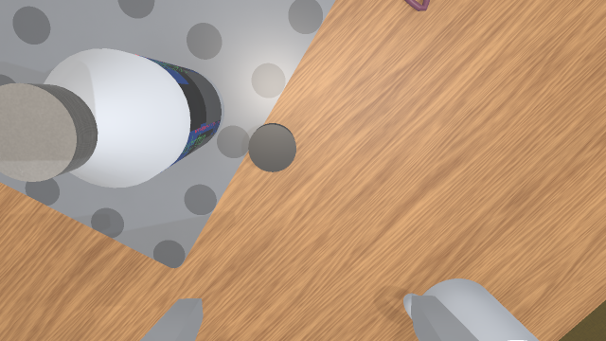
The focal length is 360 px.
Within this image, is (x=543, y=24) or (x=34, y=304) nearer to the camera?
(x=543, y=24)

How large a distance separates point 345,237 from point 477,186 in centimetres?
12.3

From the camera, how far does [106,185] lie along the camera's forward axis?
16.5 cm

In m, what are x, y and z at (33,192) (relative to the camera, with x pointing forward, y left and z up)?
(0.295, 0.219, -0.018)

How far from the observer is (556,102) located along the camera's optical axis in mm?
302

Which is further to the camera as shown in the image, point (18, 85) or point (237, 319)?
point (237, 319)

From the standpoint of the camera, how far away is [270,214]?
1.014ft

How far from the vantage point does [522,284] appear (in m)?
0.336

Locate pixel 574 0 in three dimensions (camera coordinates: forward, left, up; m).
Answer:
(0.286, -0.214, 0.134)

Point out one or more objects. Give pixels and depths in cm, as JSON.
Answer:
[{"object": "bottle", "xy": [115, 117], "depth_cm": 13.5}, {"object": "cap", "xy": [272, 147], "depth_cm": 28.1}, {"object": "mug", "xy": [475, 311], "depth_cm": 28.3}]

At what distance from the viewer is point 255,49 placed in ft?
0.922

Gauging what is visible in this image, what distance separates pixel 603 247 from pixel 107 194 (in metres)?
0.440

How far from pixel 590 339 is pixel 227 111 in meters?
1.461

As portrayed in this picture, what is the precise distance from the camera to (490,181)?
12.34 inches

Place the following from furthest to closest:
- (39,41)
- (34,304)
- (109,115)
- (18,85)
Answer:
1. (34,304)
2. (39,41)
3. (109,115)
4. (18,85)

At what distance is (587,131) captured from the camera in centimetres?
30.9

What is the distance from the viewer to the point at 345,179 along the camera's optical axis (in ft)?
1.005
